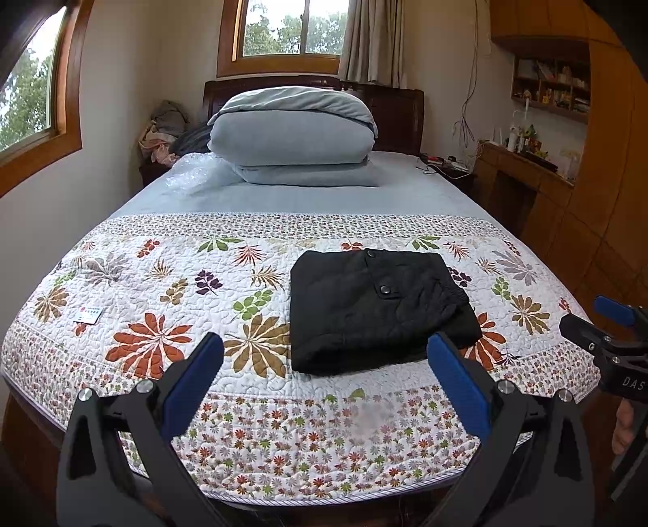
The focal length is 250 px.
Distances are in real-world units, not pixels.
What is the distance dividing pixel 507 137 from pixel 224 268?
271.7 cm

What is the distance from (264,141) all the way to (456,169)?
5.428 feet

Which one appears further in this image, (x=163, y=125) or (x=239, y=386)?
(x=163, y=125)

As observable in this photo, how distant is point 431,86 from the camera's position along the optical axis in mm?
1626

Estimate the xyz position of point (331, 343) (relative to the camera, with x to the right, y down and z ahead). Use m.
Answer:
(0.008, 0.103, 0.321)

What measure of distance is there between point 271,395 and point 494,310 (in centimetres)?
49.3

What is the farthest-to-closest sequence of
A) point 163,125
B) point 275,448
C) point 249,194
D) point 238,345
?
1. point 163,125
2. point 249,194
3. point 238,345
4. point 275,448

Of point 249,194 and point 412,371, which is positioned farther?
point 249,194

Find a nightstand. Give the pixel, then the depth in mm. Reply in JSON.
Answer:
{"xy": [152, 172], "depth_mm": 1510}

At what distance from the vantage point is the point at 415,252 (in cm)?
49.9

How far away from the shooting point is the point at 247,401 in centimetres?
30.4

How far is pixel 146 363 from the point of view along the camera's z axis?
0.313m

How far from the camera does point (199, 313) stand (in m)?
0.434

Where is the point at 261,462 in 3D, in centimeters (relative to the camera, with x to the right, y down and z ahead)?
(-8.2, 24.8, 23.7)

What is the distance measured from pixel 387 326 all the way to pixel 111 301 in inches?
22.36

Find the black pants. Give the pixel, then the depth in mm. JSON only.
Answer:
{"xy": [377, 308], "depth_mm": 383}

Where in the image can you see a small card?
[90,314]

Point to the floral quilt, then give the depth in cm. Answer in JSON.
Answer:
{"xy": [162, 292], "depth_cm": 46.1}

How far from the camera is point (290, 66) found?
152.5cm

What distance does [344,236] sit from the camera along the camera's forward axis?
735 mm

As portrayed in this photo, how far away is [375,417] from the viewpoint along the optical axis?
299 mm
